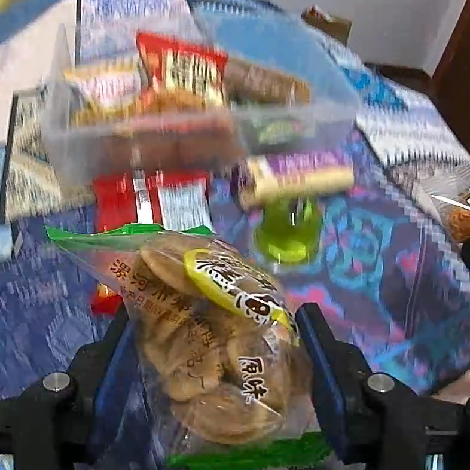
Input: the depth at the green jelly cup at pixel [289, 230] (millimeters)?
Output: Roughly 249 millimetres
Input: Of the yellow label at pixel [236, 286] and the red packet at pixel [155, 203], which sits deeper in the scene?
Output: The red packet
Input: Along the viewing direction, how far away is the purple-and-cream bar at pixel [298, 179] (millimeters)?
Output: Roughly 286 millimetres
